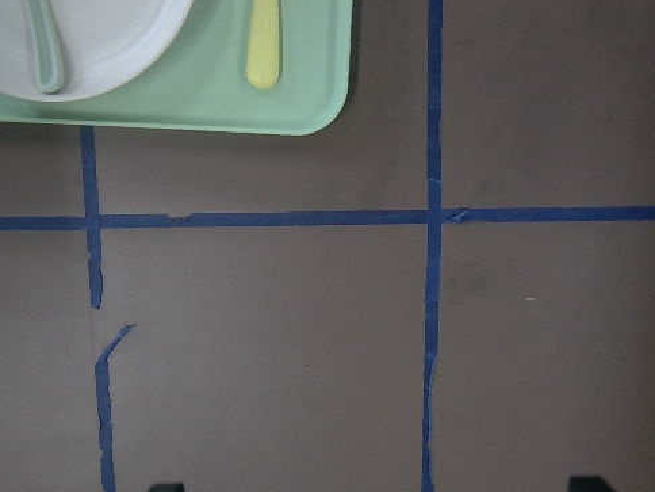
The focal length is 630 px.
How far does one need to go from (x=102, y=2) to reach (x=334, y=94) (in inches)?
6.65

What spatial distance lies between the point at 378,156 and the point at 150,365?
0.748 feet

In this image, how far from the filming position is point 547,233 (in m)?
0.461

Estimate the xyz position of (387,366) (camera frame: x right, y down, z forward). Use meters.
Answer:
(0.045, 0.091, 0.472)

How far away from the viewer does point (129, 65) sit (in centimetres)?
42.9

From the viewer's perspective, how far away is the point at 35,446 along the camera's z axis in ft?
1.552

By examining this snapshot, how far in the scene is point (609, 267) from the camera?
0.466m

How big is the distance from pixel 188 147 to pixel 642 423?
1.319ft

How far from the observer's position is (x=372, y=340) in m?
0.469

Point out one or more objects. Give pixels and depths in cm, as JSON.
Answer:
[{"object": "plate", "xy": [122, 8], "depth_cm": 43.1}]

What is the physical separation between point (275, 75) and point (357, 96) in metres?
0.059

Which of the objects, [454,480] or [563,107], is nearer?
[563,107]

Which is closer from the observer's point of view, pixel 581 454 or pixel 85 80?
pixel 85 80

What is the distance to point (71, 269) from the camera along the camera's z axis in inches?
17.92

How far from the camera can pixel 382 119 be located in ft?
1.467

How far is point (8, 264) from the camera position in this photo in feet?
1.489

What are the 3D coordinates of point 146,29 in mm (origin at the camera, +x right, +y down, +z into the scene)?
(-123, -147, 432)
